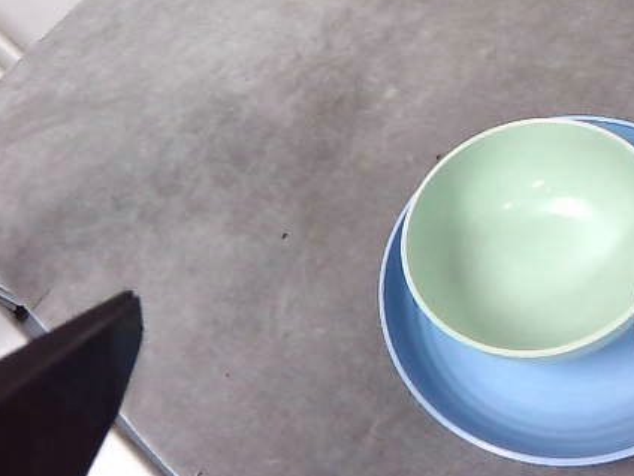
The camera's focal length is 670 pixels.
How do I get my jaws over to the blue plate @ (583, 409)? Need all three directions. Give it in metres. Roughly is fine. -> 0.10 to the right, then 0.17 down, then 0.16 forward
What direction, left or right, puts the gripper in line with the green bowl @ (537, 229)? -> right
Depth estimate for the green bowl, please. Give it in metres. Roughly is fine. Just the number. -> 0.40
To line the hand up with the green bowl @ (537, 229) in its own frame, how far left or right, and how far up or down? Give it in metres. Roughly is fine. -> 0.09 to the right, then 0.12 down
